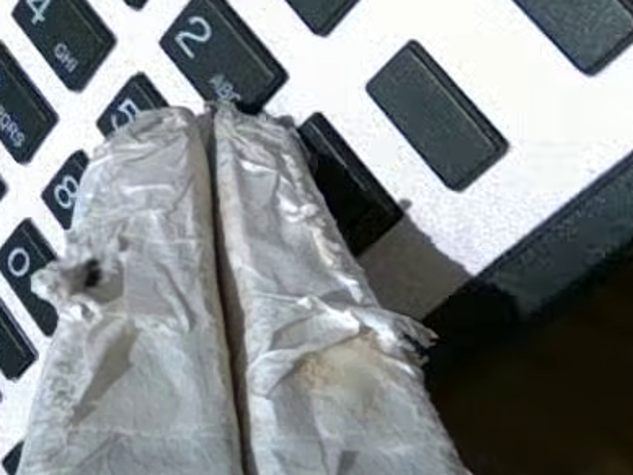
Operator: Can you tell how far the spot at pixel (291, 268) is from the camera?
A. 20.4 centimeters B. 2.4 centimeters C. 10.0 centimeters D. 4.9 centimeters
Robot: C. 10.0 centimeters
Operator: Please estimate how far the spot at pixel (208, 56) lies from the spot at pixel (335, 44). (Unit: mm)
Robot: 17 millimeters
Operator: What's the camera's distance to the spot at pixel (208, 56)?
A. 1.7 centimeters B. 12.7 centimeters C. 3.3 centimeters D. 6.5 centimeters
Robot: B. 12.7 centimeters
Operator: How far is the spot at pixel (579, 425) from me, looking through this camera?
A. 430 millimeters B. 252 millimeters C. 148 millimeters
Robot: C. 148 millimeters
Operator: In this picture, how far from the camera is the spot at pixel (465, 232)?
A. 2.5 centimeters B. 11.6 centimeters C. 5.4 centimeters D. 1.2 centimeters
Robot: B. 11.6 centimeters
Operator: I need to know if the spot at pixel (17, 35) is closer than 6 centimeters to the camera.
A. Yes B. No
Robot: B. No
